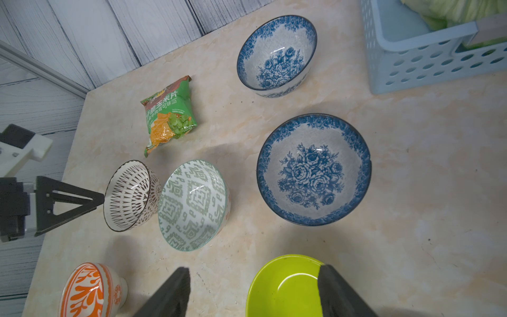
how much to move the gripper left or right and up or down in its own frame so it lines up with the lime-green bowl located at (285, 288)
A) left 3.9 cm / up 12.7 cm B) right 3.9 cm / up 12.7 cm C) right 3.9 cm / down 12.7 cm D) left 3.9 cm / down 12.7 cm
C)
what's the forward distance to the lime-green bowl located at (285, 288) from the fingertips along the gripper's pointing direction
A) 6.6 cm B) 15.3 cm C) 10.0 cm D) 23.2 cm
A)
